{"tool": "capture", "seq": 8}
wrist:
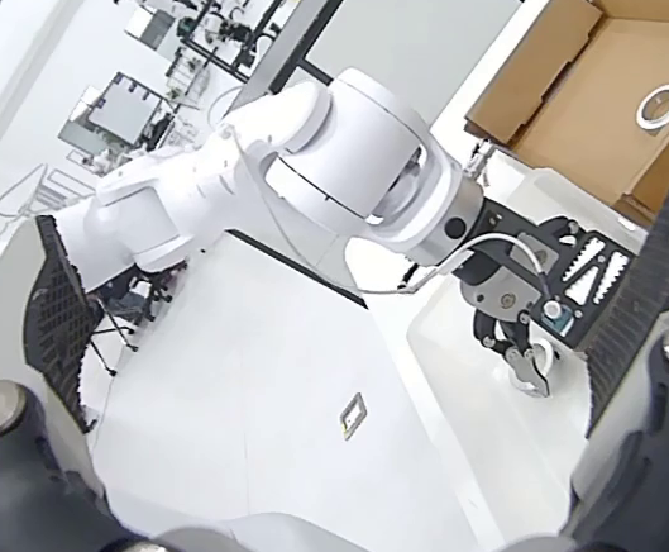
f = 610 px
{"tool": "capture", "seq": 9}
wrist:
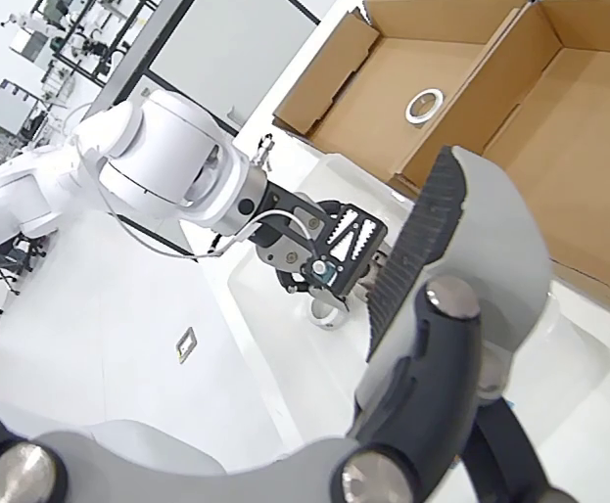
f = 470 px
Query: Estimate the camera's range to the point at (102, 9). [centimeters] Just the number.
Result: 452.5
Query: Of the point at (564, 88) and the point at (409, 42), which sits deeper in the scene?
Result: point at (409, 42)
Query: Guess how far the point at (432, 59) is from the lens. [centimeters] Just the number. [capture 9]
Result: 63.2
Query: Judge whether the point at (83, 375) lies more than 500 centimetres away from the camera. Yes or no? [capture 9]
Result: No.
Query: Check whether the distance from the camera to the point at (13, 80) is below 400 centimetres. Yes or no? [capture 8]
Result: No.
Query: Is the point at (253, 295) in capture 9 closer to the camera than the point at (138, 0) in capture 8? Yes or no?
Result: Yes.
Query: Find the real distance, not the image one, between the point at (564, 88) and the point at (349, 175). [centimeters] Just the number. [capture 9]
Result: 22.4
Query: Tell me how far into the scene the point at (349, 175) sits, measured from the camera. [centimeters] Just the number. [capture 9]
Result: 52.9
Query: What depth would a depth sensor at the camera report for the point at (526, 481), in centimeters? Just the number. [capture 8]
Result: 50.1
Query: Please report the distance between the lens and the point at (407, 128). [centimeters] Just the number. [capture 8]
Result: 38.2
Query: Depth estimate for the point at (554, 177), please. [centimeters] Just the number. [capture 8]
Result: 48.1
